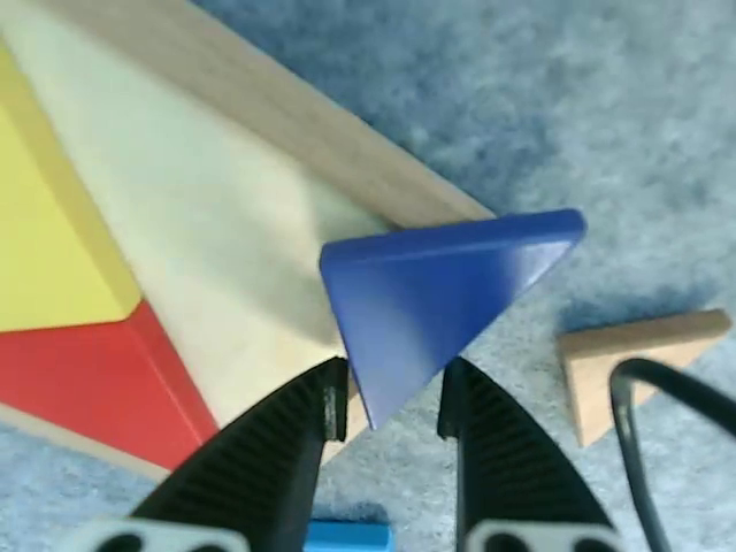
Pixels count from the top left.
Estimate the distance from the camera to the pale wooden triangle at pixel <590, 380>. Give it in inches. 4.7
Depth to the dark blue triangle at pixel <443, 288>, please. Give it in inches. 3.7
I need to know: is the spot at <269, 78> nearer the camera than the spot at <408, 490> is? Answer yes or no. yes
